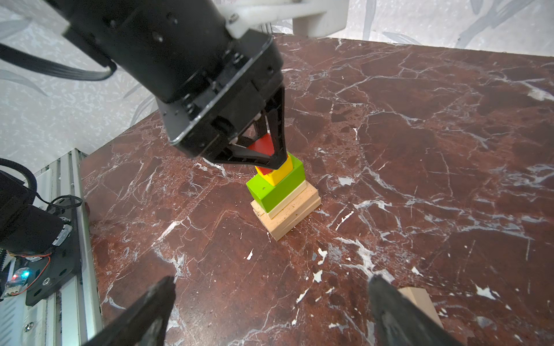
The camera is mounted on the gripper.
Could you work out how far sideways the hand has to go to line up with the lime-green bar at (275,189) (inches)? 0.3 in right
What is the full left/right, up/down, forward/back move of the jaws toward the red cube at (263,143) (inches)? 0.1 in left, 1.1 in up, 4.6 in forward
Still short of the lime-green bar at (275,189) after the jaws advance 2 in straight ahead? Yes
